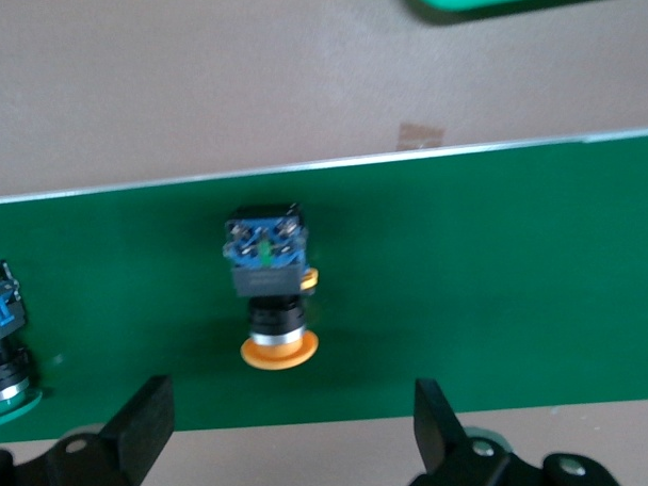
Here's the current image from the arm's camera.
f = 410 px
A string stretched from the surface at (521, 261) to the surface at (534, 387) would measure 7.5 cm.
Weighing the surface at (521, 261) against the surface at (83, 475) for camera distance, the nearer is the surface at (83, 475).
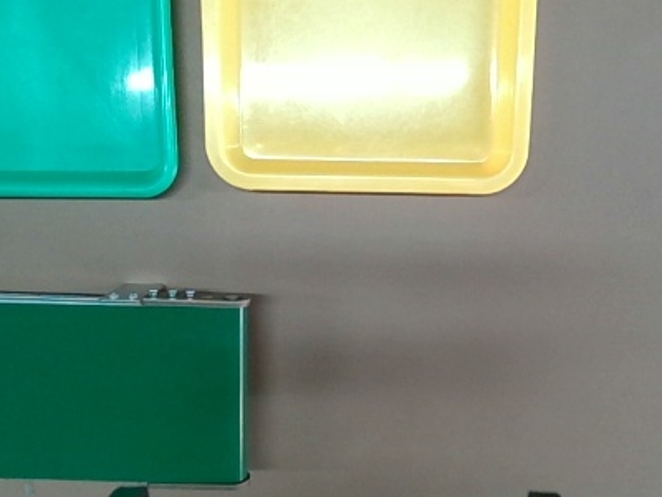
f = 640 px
A string stretched from the surface at (133, 260) to the surface at (348, 294) would measure 19.0 cm.
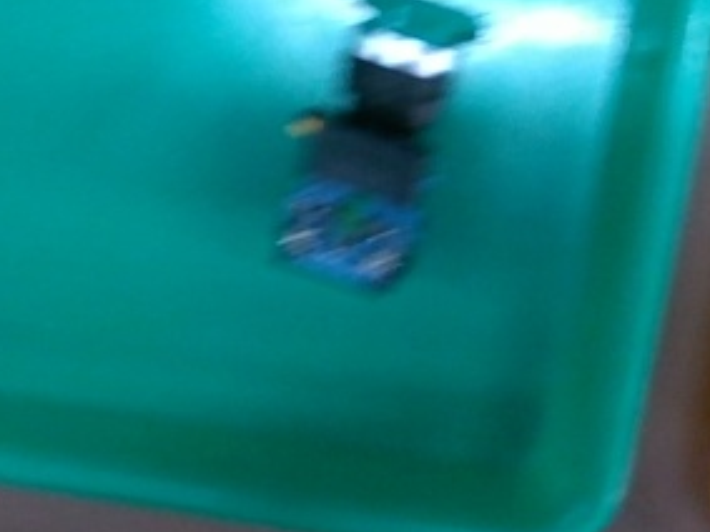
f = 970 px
A string stretched from the surface at (292, 410) to the surface at (600, 468) would measure 9.5 cm.
